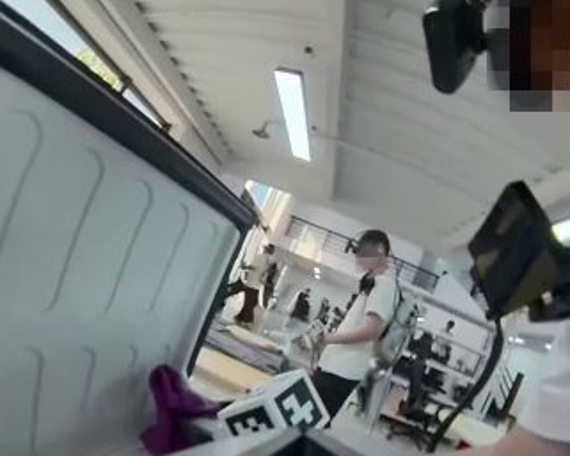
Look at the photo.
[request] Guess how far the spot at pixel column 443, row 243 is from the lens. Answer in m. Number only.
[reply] 3.467
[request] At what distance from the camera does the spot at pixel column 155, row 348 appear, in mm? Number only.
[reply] 287
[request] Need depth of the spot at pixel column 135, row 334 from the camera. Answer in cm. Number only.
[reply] 26.0
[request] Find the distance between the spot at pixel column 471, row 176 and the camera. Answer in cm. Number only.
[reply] 226.6
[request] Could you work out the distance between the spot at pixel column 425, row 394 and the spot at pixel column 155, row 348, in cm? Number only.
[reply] 332.6
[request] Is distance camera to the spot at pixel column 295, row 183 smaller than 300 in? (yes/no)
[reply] yes
